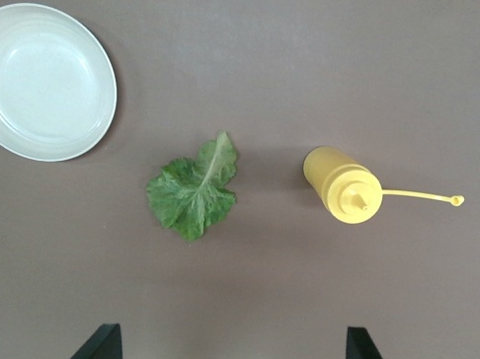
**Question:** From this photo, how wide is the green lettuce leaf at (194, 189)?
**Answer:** Width-wise, the green lettuce leaf at (194, 189) comes in at 14.1cm.

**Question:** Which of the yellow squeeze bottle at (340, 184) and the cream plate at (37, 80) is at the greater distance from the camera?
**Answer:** From the camera's viewpoint, the farther of the yellow squeeze bottle at (340, 184) and the cream plate at (37, 80) is the cream plate.

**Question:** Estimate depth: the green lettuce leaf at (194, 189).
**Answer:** The depth of the green lettuce leaf at (194, 189) is 55.4cm.

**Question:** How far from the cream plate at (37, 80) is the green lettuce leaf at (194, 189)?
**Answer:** The distance separating the green lettuce leaf at (194, 189) and the cream plate at (37, 80) is roughly 25.7cm.

